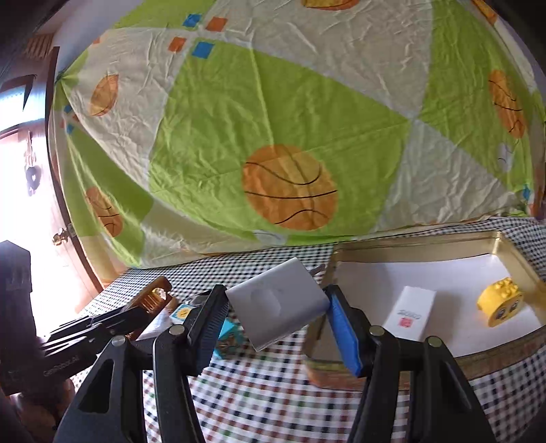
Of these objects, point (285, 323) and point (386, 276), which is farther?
point (386, 276)

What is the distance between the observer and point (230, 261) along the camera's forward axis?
439 mm

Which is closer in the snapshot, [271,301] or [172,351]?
[172,351]

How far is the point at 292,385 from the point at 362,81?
41.5 cm

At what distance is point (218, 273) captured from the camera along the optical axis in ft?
1.34

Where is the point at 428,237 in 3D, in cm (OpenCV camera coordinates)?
(21.9, 0.4, 24.3)

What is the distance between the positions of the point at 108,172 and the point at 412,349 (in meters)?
0.64

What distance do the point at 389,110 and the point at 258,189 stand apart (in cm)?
26.3

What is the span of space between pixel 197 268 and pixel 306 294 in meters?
0.41

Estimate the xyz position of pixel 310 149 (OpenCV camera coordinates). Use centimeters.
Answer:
(5.5, -13.4, 31.0)

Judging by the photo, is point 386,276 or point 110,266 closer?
point 386,276

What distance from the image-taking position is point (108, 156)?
15.64 inches

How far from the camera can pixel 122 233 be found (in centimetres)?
46.5

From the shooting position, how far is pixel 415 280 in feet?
0.76

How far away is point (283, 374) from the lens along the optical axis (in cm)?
18.0

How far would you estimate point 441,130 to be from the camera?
0.795ft

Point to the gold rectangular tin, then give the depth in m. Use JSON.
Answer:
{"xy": [420, 246], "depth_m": 0.251}

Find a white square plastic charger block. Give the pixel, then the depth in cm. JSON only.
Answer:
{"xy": [278, 302], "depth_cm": 10.5}

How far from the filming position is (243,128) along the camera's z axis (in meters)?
0.31
